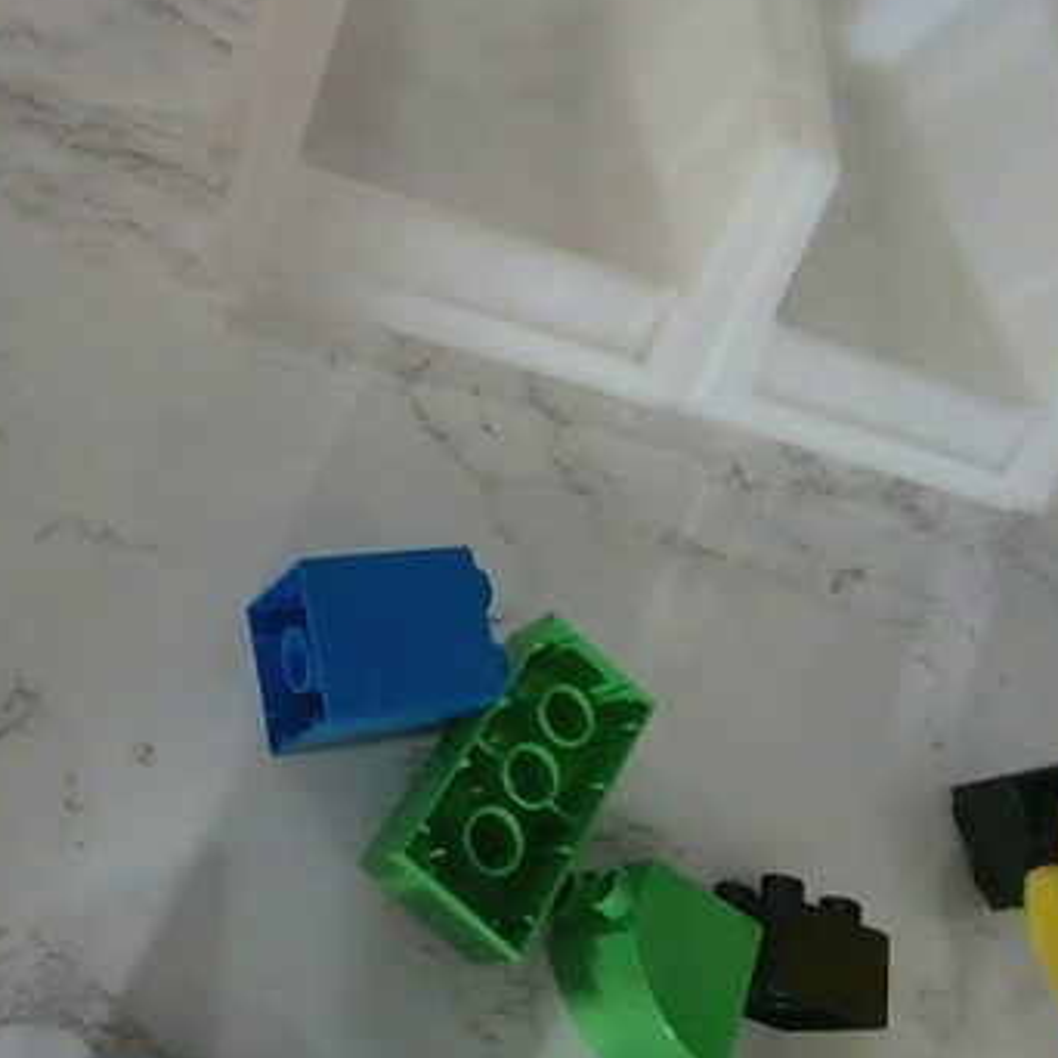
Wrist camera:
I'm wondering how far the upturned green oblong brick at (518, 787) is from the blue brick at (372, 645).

51 mm

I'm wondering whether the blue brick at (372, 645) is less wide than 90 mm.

yes

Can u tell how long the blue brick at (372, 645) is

50 mm

